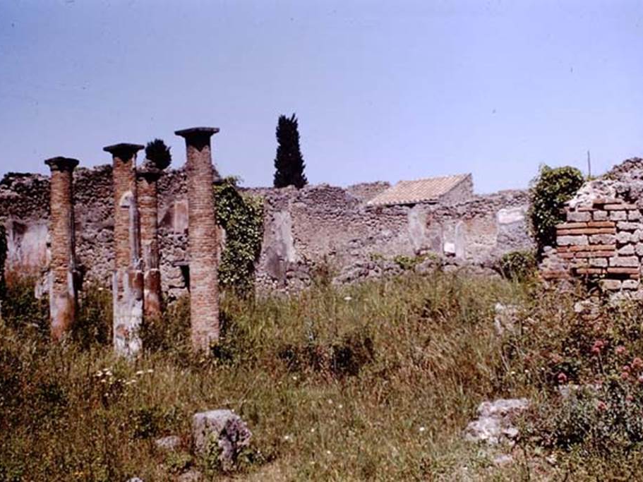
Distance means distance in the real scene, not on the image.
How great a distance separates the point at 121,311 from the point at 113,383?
2.28m

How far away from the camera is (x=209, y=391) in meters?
8.19

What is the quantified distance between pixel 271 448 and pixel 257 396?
5.13 feet

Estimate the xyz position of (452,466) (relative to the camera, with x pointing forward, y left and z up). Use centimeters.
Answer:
(543, -106, -182)

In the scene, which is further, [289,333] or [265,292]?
[265,292]

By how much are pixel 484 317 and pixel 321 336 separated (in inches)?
94.0

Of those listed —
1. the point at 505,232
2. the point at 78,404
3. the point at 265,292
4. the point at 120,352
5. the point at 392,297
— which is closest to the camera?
the point at 78,404

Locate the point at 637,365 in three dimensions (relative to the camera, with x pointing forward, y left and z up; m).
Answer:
(6.47, -3.03, -1.19)

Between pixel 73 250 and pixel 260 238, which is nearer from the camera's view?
pixel 73 250

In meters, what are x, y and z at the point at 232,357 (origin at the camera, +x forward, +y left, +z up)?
(9.77, 1.30, -1.71)

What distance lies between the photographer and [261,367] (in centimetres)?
943

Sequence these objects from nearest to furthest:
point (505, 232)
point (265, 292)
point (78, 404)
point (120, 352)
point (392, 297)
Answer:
1. point (78, 404)
2. point (120, 352)
3. point (392, 297)
4. point (265, 292)
5. point (505, 232)

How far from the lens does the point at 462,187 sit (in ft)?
107

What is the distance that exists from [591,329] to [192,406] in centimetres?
468

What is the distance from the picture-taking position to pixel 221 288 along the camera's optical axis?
16395mm

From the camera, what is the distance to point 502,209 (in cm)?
2455

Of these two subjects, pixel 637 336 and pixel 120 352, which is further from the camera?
pixel 120 352

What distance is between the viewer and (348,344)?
960 cm

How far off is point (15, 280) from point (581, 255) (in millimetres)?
12363

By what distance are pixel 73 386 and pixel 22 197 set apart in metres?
11.1

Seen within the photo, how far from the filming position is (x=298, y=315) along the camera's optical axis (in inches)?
453

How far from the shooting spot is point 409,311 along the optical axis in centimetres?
1043

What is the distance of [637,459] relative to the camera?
5100 mm
